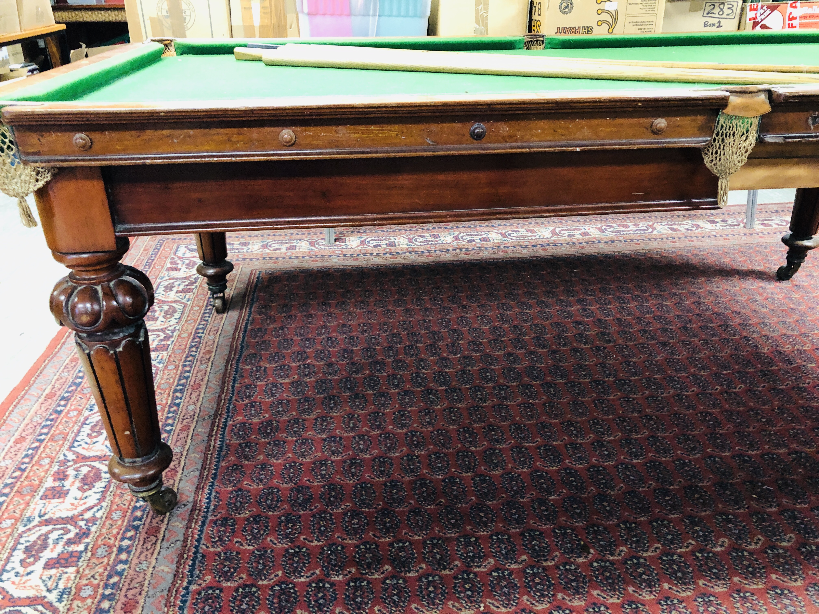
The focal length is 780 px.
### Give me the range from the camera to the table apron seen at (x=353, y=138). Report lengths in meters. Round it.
1.4 meters

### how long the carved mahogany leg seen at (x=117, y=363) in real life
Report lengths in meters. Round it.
0.5 meters

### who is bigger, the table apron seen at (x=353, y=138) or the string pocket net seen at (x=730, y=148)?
the table apron

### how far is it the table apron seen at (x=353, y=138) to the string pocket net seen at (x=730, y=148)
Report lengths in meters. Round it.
0.7 meters

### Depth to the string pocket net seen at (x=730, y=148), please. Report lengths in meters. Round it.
1.5 meters

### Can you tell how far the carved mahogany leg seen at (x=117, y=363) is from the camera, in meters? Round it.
1.5 meters

